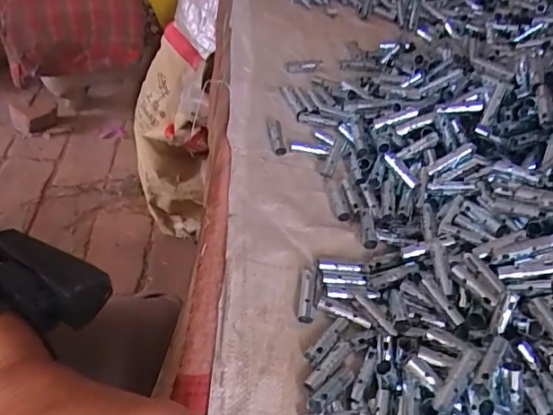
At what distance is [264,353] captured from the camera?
13.32 inches

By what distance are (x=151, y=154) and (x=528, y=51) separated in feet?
1.851

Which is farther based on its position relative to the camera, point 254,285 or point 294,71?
point 294,71

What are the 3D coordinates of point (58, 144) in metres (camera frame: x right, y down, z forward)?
(-0.449, -0.131, 1.055)

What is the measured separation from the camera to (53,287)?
269 millimetres

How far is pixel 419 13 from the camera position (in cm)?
62.6

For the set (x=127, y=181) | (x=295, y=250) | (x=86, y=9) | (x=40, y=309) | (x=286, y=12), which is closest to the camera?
(x=40, y=309)

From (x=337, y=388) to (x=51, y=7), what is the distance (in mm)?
869

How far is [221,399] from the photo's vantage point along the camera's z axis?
1.036 ft

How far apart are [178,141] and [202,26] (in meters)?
0.177

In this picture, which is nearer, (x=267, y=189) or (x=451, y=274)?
(x=451, y=274)

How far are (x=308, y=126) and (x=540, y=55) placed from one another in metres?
0.218

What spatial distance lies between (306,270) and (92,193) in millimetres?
735

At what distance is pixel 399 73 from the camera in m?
0.511

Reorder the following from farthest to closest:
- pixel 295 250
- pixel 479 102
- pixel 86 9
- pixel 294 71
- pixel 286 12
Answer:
pixel 86 9
pixel 286 12
pixel 294 71
pixel 479 102
pixel 295 250

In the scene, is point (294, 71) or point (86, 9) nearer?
point (294, 71)

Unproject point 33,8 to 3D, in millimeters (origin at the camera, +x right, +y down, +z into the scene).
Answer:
(-432, -354, 909)

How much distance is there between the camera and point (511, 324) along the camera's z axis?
32.3 centimetres

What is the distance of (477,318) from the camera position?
1.101 ft

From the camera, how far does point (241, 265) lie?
37.5cm

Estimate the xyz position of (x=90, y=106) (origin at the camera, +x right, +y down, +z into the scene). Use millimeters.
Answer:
(-413, -224, 1135)

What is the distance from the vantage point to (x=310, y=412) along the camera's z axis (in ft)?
1.020

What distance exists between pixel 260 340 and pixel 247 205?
0.115 metres
